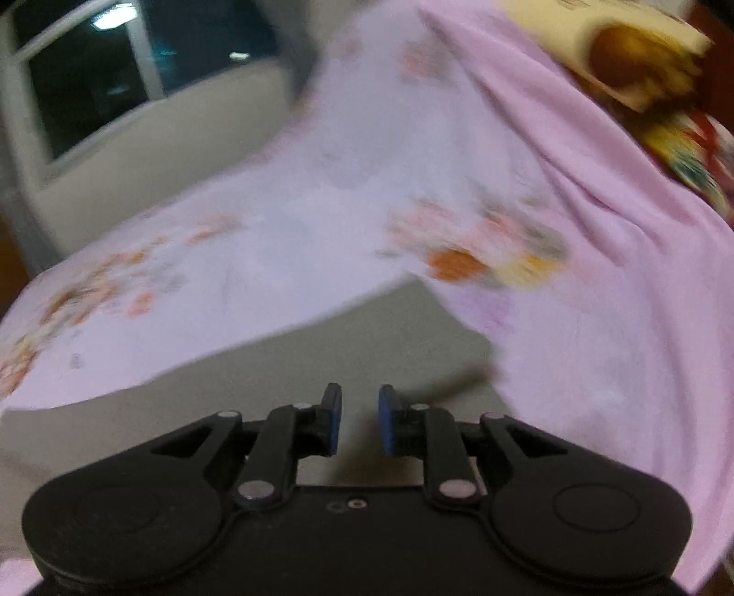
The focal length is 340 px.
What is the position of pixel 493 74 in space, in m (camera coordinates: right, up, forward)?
(0.148, 0.267, 0.291)

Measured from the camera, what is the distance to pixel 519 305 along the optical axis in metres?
0.254

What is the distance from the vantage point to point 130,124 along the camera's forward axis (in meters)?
1.382

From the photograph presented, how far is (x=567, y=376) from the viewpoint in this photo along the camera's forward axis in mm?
198

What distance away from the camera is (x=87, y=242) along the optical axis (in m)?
1.551

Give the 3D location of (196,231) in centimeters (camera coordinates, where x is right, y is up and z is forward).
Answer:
(-30.5, 15.5, 57.9)

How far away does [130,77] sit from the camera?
4.167ft

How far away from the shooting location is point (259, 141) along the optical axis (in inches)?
67.41

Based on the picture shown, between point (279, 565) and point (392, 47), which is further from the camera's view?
point (392, 47)

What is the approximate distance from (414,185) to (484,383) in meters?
0.283

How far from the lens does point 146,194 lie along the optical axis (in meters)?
1.591

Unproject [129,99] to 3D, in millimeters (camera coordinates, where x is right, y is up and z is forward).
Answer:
(-1317, 1231, 1339)

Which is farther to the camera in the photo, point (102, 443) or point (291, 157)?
point (291, 157)

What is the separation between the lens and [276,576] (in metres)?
0.037

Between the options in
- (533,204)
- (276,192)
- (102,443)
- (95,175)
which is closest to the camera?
(102,443)

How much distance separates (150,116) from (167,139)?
0.190m

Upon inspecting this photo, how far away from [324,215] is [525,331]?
1.060 ft

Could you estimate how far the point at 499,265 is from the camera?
0.294 metres

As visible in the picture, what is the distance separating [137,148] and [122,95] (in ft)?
1.248

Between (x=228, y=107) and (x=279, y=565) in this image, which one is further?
(x=228, y=107)

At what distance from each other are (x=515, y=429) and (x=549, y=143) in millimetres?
318

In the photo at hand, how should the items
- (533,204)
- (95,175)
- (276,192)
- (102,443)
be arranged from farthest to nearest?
(95,175) → (276,192) → (533,204) → (102,443)

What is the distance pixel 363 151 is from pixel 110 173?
1.803 meters
